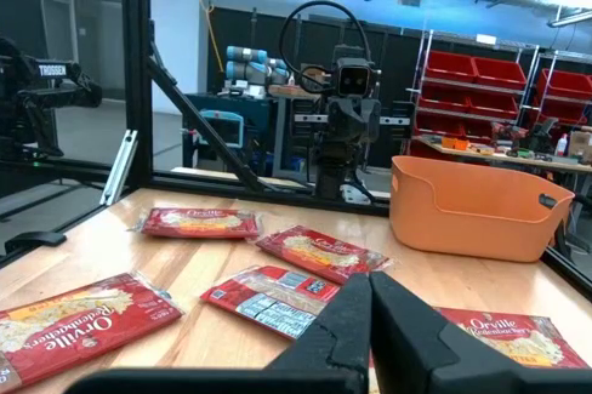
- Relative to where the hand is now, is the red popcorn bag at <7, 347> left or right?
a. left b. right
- a
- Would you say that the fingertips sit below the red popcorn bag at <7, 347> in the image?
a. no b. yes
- a
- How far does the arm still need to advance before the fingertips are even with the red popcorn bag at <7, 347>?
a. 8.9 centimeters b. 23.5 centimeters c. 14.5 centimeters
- c
